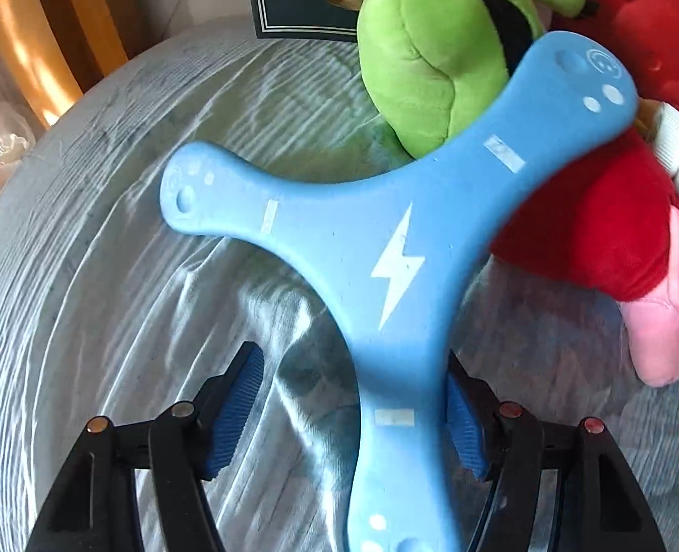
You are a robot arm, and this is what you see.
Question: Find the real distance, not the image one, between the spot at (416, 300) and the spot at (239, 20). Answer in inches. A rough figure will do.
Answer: 18 in

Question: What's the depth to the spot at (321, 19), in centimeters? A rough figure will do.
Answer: 25 cm

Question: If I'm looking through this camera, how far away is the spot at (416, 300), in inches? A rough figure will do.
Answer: 4 in

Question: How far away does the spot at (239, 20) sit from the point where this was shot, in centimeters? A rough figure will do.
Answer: 31 cm

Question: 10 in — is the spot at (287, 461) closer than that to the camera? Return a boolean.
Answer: true

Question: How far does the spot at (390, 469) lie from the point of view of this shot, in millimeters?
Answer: 90 mm

